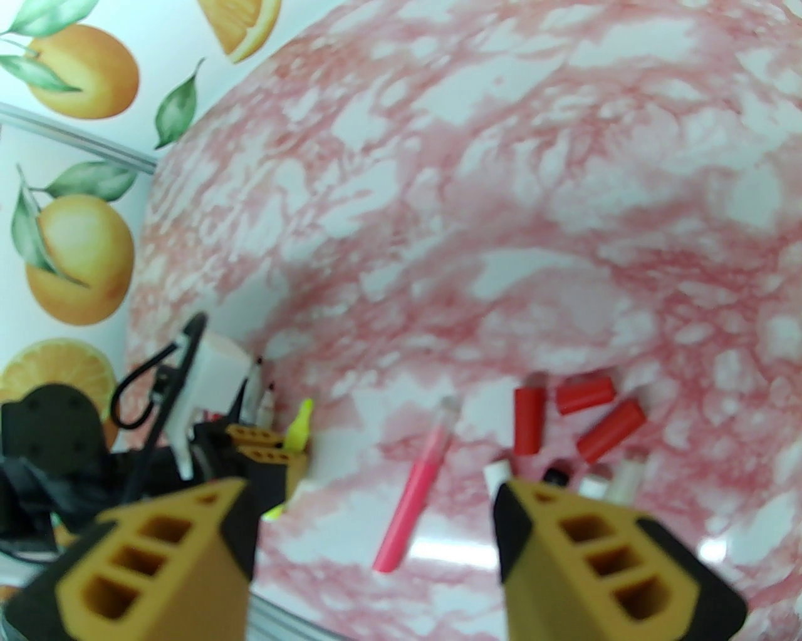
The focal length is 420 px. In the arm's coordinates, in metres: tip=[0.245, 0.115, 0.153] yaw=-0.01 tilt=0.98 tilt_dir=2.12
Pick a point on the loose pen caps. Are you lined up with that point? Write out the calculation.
Loose pen caps: pixel (528, 420)
Spot straight below the gripper: (554, 455)
Offset right in the image ≈ -0.011 m
Offset up in the image ≈ 0.022 m
Image right, in the arm's axes = (cos(yaw), sin(yaw)) = (cos(-0.01), sin(-0.01)) = (1.000, -0.010)
Image up, in the arm's axes = (-sin(yaw), cos(yaw)) = (0.010, 1.000)
Move = offset right × image right + offset up × image up = -0.011 × (1.000, -0.010) + 0.022 × (0.010, 1.000) = (-0.011, 0.022) m
New position = tip + move = (0.245, 0.115) + (-0.011, 0.022) = (0.234, 0.137) m
Distance to move = √((-0.011)² + 0.022²) = 0.025 m
Lined up (within 0.02 m)? 0.025 ≥ 0.02, so no
